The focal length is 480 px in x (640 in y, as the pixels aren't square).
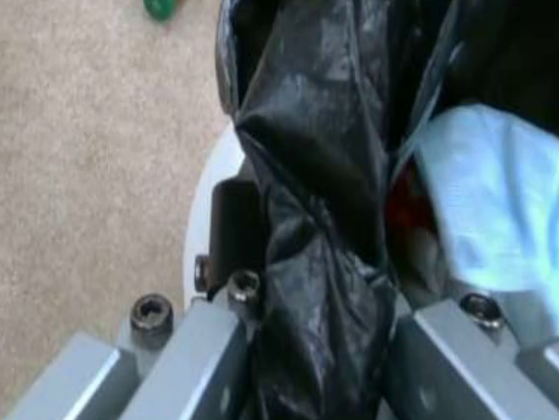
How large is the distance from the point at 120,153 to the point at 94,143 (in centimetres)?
2.9

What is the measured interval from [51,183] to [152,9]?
0.220 metres

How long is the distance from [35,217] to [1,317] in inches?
3.16

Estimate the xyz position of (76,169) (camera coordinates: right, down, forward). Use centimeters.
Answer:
(-21.7, -3.2, 49.3)

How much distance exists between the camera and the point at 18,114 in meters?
0.485

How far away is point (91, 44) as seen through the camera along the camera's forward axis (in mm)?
554

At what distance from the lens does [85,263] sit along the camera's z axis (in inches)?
18.29

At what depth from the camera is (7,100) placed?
1.591 ft

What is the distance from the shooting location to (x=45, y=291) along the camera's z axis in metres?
0.439

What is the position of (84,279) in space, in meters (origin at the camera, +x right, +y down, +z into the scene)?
(-0.192, 0.051, 0.459)

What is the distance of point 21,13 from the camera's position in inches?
20.78

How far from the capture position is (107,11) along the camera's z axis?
0.581 meters

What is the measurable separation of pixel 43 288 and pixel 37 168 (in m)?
0.099

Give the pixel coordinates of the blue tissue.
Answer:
(542, 211)

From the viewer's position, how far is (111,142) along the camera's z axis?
20.52 inches

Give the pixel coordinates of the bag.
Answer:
[327, 114]
